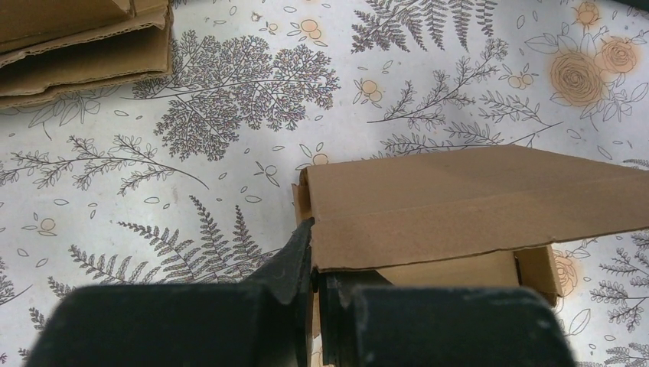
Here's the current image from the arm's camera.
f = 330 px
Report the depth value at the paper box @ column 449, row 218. Maybe 0.100 m.
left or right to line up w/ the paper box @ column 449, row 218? Looks like right.
